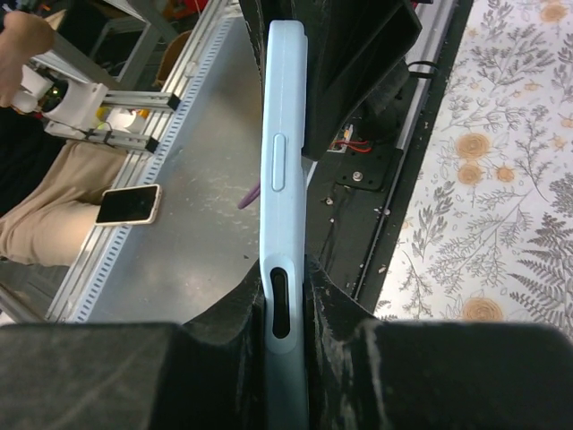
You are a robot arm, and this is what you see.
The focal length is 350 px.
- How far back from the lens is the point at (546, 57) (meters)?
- 0.46 meters
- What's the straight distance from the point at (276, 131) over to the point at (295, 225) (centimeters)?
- 3 centimeters
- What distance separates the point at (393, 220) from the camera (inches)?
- 19 inches
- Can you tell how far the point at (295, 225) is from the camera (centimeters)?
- 10 centimeters
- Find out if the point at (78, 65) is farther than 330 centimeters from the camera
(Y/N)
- N
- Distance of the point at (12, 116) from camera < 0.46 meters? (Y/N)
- N
